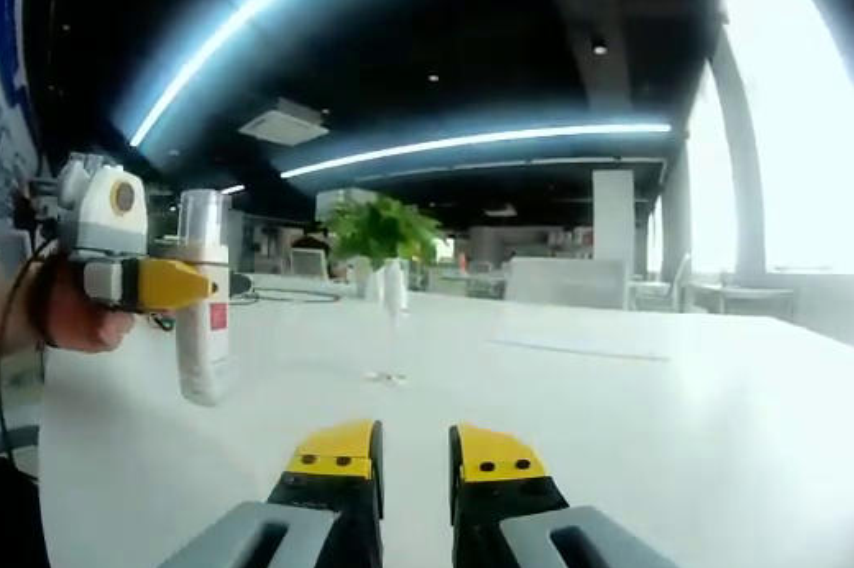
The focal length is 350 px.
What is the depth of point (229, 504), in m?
0.115
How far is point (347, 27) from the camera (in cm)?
230.1
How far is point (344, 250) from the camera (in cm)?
98.4
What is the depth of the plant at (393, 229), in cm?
103.3
